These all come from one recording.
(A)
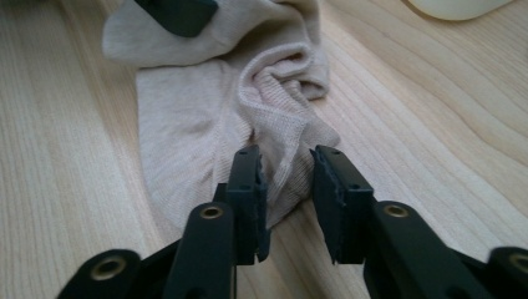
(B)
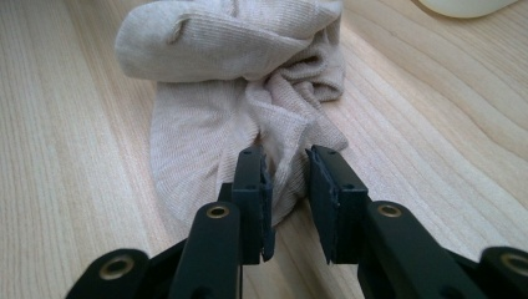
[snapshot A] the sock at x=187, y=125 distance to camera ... 0.11m.
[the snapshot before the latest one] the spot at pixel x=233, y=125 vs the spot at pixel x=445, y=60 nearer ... The spot at pixel x=233, y=125.
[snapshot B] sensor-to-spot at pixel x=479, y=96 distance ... 0.12m.
